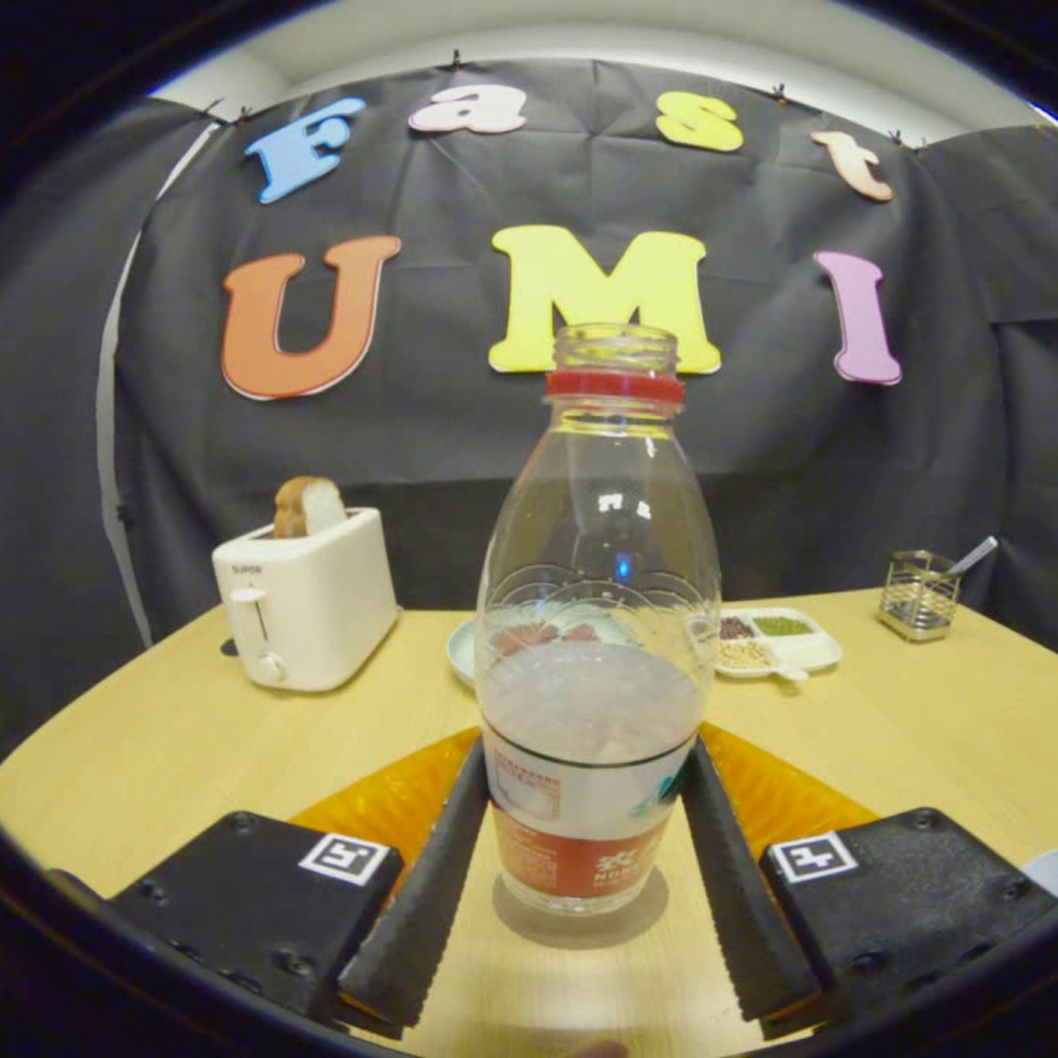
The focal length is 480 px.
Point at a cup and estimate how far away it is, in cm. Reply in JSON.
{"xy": [917, 585], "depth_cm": 47.4}
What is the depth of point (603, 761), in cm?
9.8
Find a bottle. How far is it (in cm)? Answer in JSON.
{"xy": [598, 589], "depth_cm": 9.6}
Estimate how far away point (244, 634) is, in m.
0.339
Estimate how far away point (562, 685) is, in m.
0.097
